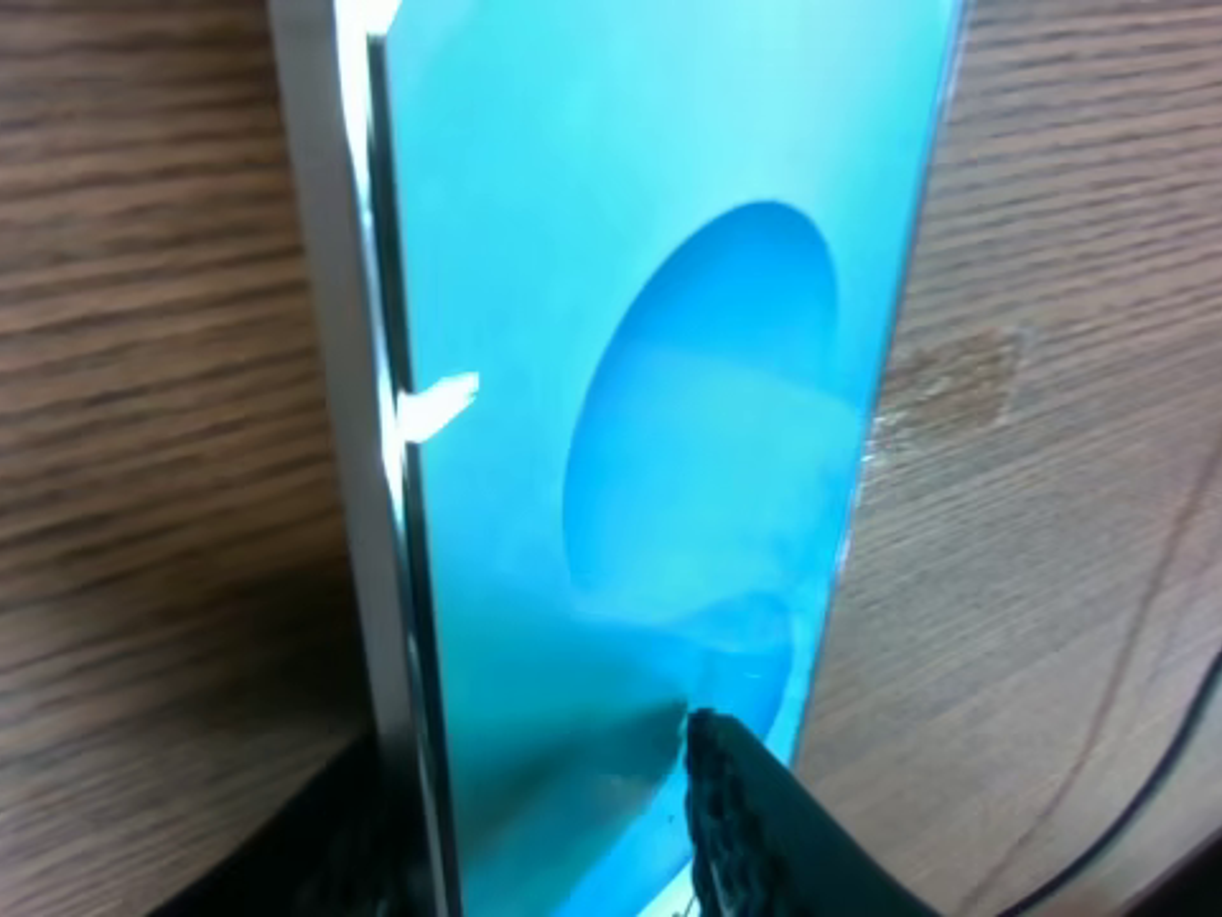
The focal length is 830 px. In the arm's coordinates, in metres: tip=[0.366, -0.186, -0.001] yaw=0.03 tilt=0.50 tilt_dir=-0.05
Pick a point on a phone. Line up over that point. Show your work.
Phone: at (612, 174)
Where the gripper would land: (563, 752)
Offset right in the picture ≈ 0.005 m
Offset up in the picture ≈ 0.064 m
Picture right, in the arm's axes = (cos(yaw), sin(yaw)) = (cos(0.03), sin(0.03)) = (1.000, 0.030)
Picture up, in the arm's axes = (-sin(yaw), cos(yaw)) = (-0.030, 1.000)
Move = offset right × picture right + offset up × picture up = 0.005 × (1.000, 0.030) + 0.064 × (-0.030, 1.000) = (0.003, 0.064) m
Target = tip + move = (0.366, -0.186) + (0.003, 0.064) = (0.369, -0.122) m
Length of the move = √(0.003² + 0.064²) = 0.064 m
Already lined up (within 0.02 m)? 0.064 ≥ 0.02, so no
